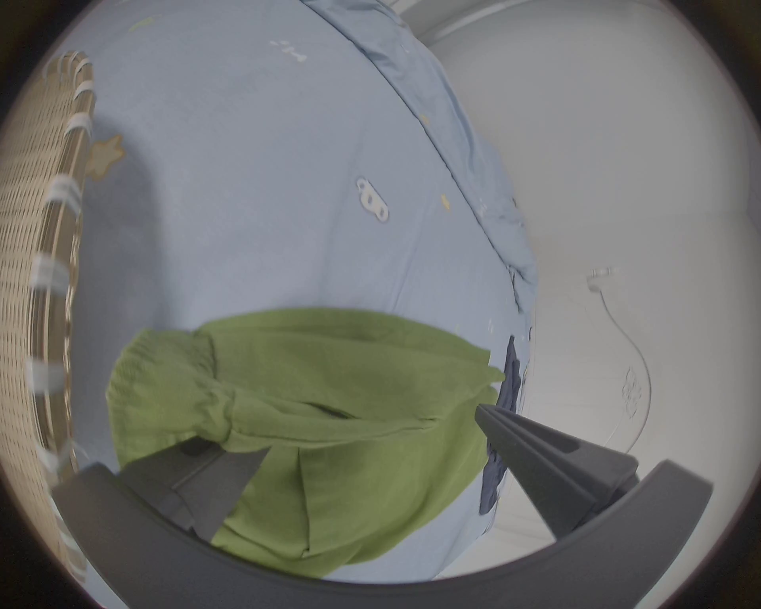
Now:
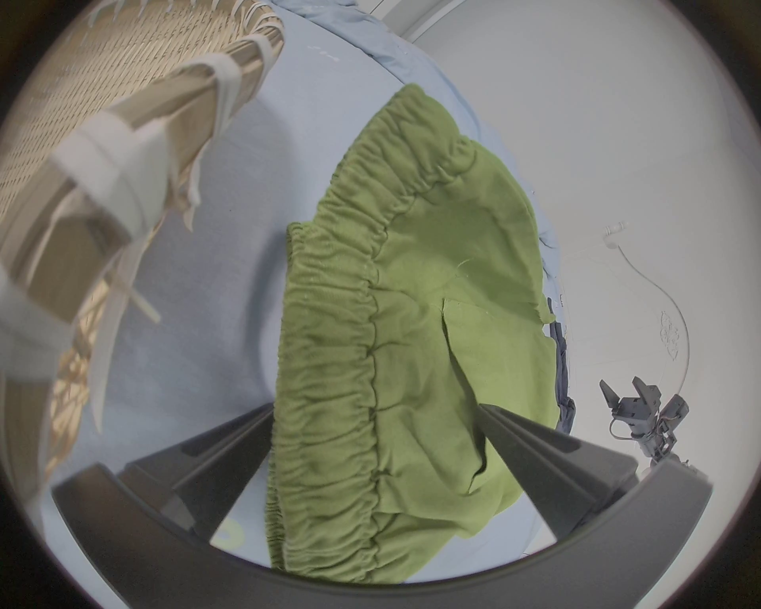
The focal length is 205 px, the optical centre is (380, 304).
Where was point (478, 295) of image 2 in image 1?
[361, 390]
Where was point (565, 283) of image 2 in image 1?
[538, 316]
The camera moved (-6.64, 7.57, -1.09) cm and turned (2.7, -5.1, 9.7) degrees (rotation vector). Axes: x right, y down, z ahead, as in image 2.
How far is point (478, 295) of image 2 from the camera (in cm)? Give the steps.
Match in image 1: (361, 390)
Lens distortion: small
With the camera's turn undone = (361, 390) rotated by (-2.7, 5.1, -9.7) degrees = (395, 402)
Disparity in y = 402 - 295 = 107 px
Pixels from centre = 402 - 304 = 98 px
Depth = (focal length × move down - pixels from centre × move ahead) / disparity = (205 × 7.57 - 98 × (-1.09)) / 107 = (1551.85 - (-106.82)) / 107 = 1658.67 / 107 = 15.5 cm
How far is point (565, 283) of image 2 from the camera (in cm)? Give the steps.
Match in image 1: (538, 316)
Lens distortion: too large to triangulate
Depth ≈ 95.2 cm
